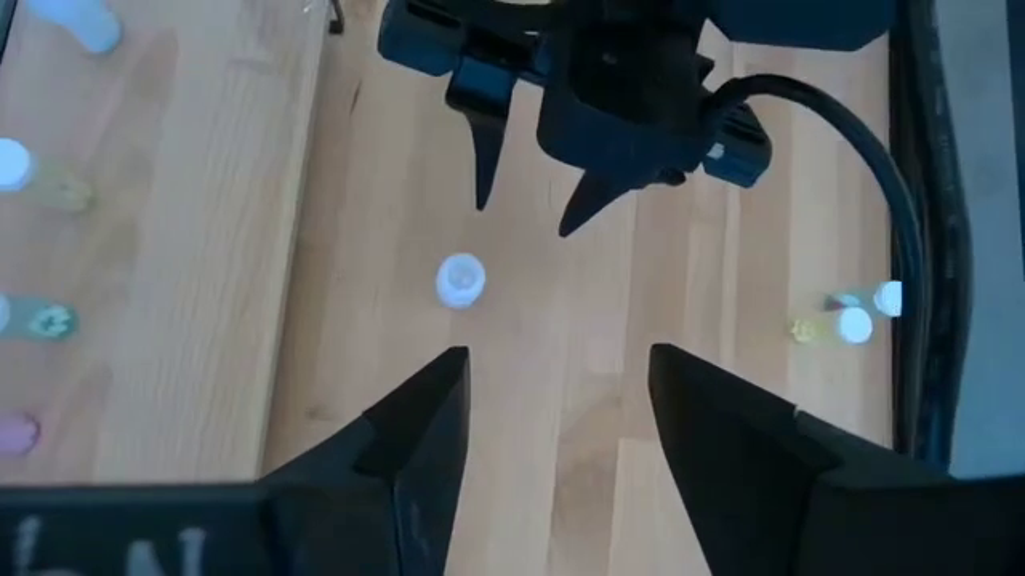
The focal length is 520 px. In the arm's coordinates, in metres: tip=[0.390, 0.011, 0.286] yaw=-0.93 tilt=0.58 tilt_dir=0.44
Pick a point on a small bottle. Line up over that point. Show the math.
Small bottle: pixel (841, 325)
Spot straight below the gripper: (475, 391)
Error right in the picture ~ 0.265 m
Error up in the picture ~ 0.047 m
Picture right, in the arm's axes = (cos(yaw), sin(yaw)) = (cos(-0.93), sin(-0.93)) = (0.598, -0.802)
Picture up, in the arm's axes = (-sin(yaw), cos(yaw)) = (0.802, 0.598)
Move = error right * picture right + error up * picture up = 0.265 * (0.598, -0.802) + 0.047 * (0.802, 0.598) = (0.196, -0.184) m
Goal = tip + move = (0.390, 0.011) + (0.196, -0.184) = (0.586, -0.173) m
Length of the move = sqrt(0.196**2 + (-0.184)**2) = 0.269 m
Lined up before moving (within 0.02 m)? 0.269 >= 0.02, so no
